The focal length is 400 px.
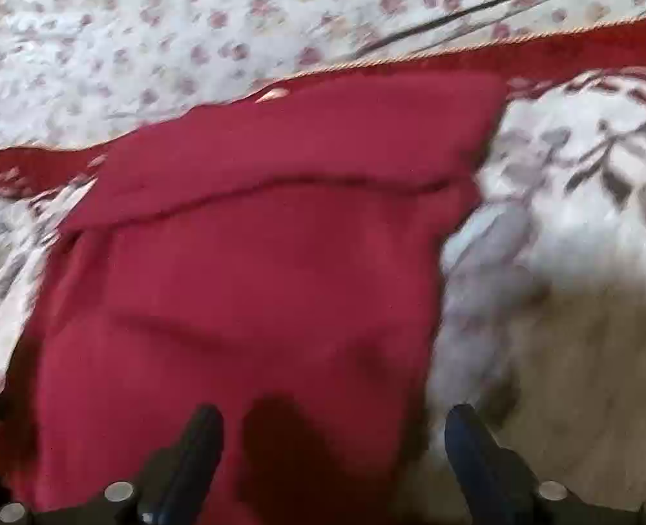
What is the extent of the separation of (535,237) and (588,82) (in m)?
0.196

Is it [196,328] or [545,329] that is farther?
[196,328]

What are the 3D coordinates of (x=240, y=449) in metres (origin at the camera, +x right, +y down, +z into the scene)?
(-0.035, 0.077, 0.150)

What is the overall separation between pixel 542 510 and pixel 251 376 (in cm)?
13.3

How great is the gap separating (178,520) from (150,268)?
219mm

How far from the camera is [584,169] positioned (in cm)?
20.1

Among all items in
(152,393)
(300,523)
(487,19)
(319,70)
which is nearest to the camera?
(300,523)

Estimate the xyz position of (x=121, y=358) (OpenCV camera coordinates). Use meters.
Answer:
(-0.113, 0.051, 0.197)

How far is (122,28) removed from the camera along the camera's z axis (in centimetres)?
49.8

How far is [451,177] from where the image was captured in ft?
0.685

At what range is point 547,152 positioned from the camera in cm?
22.7

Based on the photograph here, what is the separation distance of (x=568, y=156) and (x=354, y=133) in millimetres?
142

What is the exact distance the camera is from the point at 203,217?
0.913 ft

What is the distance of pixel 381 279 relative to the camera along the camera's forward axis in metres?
0.193

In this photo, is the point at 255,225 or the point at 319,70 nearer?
the point at 255,225

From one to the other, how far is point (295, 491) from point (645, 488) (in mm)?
139

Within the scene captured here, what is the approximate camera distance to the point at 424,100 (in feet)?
0.845

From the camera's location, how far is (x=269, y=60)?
1.489 feet

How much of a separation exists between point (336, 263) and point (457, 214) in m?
0.070

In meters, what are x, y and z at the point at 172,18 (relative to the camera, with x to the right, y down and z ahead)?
(-0.209, -0.352, 0.459)

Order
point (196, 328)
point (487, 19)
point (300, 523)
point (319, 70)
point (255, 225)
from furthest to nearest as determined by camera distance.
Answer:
point (319, 70)
point (487, 19)
point (255, 225)
point (196, 328)
point (300, 523)

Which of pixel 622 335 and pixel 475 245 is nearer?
pixel 622 335

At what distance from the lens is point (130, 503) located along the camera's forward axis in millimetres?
64
